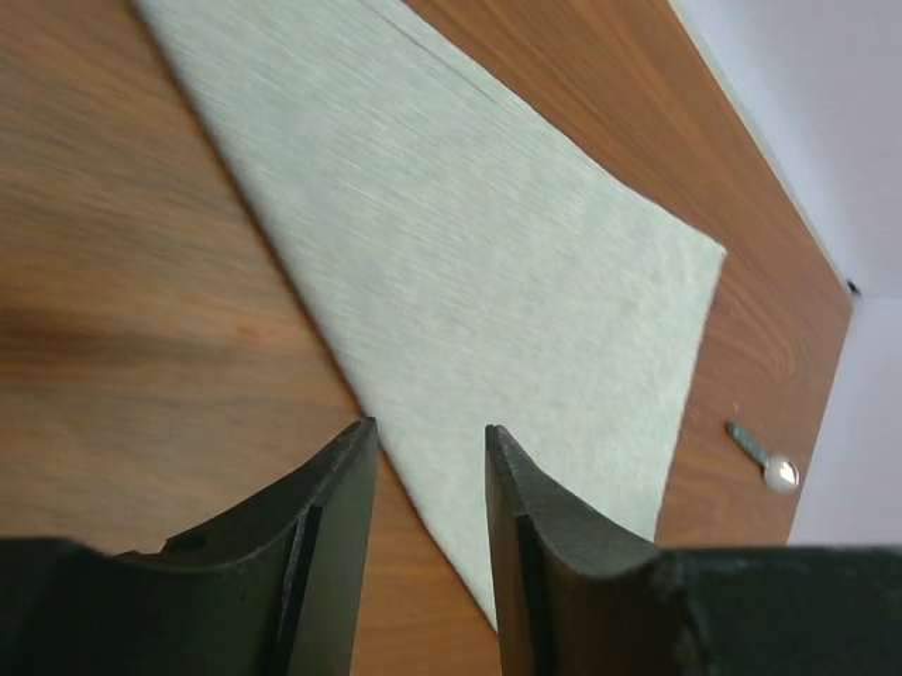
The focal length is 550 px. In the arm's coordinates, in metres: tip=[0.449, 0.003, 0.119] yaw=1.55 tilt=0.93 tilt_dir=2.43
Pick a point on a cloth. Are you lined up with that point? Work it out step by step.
Cloth: pixel (484, 278)
Going straight down, the gripper lands at: (275, 368)
Gap right in the picture: about 0.114 m
Gap up in the picture: about 0.033 m
Picture right, in the arm's axes = (cos(yaw), sin(yaw)) = (cos(1.55), sin(1.55)) = (0.021, 1.000)
Picture up, in the arm's axes = (-sin(yaw), cos(yaw)) = (-1.000, 0.021)
Move = gap right * picture right + gap up * picture up = 0.114 * (0.021, 1.000) + 0.033 * (-1.000, 0.021) = (-0.031, 0.115) m
Goal = tip + move = (0.449, 0.003) + (-0.031, 0.115) = (0.418, 0.118) m
Distance to move = sqrt((-0.031)^2 + 0.115^2) = 0.119 m
Lined up (within 0.02 m)? 0.119 >= 0.02, so no
